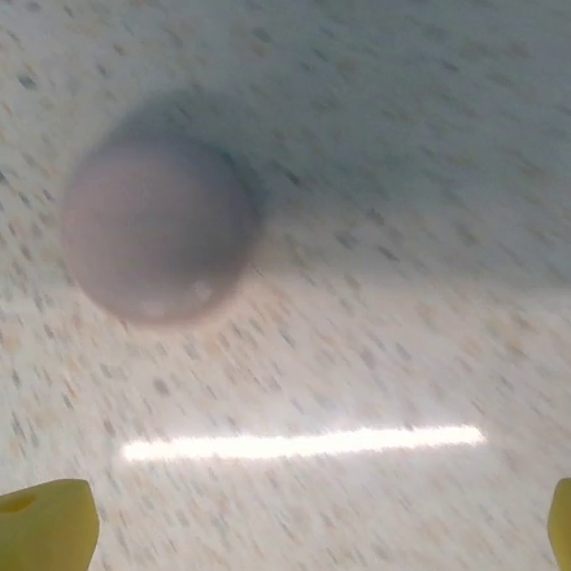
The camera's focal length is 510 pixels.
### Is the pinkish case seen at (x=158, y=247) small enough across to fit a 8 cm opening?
yes

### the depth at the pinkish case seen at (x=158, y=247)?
12.0 cm

